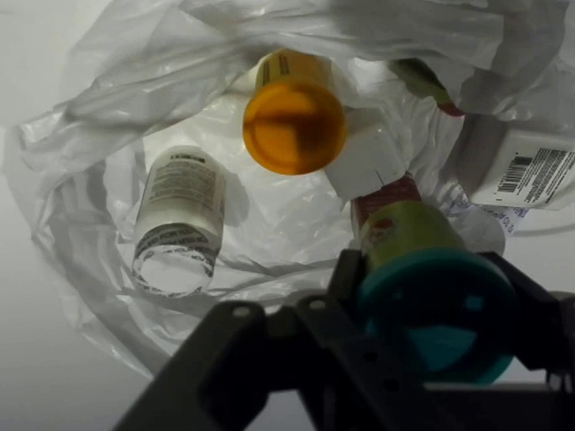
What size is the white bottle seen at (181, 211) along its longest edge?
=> Roughly 8.9cm at its longest.
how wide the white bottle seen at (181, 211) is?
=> Roughly 4.4cm.
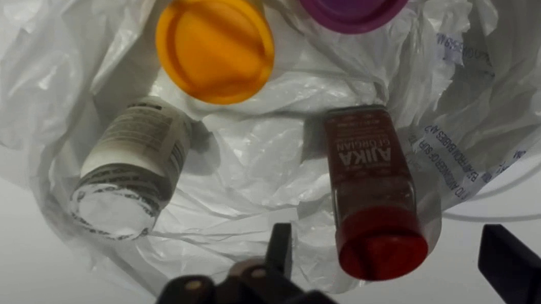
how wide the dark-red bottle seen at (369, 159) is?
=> Roughly 4.3cm.
